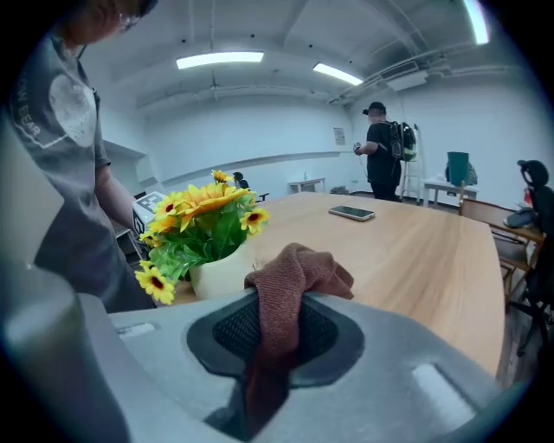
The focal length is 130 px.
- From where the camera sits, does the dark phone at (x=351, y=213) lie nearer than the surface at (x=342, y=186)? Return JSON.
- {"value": true}
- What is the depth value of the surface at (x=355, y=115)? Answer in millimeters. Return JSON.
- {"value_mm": 3132}
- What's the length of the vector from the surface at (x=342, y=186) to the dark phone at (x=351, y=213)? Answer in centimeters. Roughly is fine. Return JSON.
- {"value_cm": 417}
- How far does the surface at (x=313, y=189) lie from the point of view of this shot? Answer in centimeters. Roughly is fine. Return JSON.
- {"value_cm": 369}
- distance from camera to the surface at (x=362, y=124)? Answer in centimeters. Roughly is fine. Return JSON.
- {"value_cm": 307}
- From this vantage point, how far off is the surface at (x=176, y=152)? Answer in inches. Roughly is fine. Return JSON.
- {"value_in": 90}
